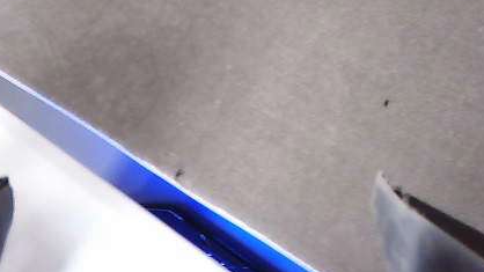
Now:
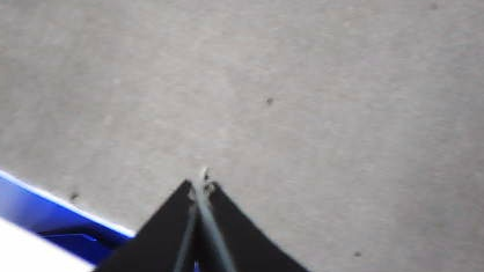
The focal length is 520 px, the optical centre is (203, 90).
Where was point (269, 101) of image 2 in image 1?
[385, 102]
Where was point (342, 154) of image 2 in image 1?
[462, 167]
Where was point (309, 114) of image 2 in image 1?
[429, 120]
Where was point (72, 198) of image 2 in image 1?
[176, 175]
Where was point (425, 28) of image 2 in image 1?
out of view
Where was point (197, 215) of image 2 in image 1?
on the gripper
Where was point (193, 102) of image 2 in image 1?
[304, 95]
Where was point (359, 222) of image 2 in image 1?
hidden
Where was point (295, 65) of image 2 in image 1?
[418, 67]
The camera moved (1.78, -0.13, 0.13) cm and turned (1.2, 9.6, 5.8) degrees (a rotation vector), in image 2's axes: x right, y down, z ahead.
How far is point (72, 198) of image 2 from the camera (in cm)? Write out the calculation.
Same point in image 1: (176, 175)
Lens distortion: small
Without the rotation = (176, 175) rotated by (-1.2, -9.6, -5.8) degrees = (97, 195)
Parallax in x = 97 − 72 = 25 px
Pixels from centre = 97 − 203 = -106 px
Depth = (focal length × move right − pixels from centre × move ahead) ÷ parallax = (520 × 1.78 − (-106) × 0.13) ÷ 25 = (925.6 − (-13.78)) ÷ 25 = 939.38 ÷ 25 = 37.6 cm
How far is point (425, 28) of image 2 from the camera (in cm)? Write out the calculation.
Same point in image 1: out of view, so can't triangulate
Depth ≈ 40.1 cm
